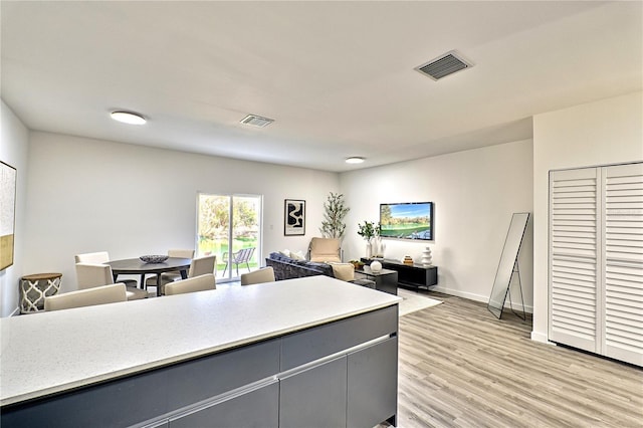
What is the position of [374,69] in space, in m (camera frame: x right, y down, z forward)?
(0.45, -1.23, 2.47)

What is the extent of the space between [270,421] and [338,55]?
7.98 ft

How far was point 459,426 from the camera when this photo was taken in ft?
6.66

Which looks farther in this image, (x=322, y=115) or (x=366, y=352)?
(x=322, y=115)

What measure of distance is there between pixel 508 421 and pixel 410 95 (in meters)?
2.89

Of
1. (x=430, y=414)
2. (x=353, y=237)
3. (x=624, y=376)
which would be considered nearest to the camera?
(x=430, y=414)

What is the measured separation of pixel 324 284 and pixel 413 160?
186 inches

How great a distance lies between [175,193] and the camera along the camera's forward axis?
5.64m

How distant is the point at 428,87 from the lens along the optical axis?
9.18ft

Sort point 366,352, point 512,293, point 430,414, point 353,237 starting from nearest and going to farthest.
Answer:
point 366,352 → point 430,414 → point 512,293 → point 353,237

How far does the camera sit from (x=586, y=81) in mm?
2654

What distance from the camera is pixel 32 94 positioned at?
307 cm

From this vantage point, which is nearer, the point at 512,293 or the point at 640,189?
the point at 640,189

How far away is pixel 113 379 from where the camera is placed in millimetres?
1035

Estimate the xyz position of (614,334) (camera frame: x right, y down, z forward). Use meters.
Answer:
(2.96, 1.21, 2.92)

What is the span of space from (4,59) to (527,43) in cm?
409

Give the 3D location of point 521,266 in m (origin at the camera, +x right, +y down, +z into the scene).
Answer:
(3.20, 0.84, 4.61)

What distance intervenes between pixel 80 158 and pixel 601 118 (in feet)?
23.4

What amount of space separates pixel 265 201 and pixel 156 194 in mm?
2288

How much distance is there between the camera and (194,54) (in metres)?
2.27

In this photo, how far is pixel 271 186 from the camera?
6.95m

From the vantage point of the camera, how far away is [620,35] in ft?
6.59

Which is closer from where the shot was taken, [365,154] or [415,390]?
[415,390]
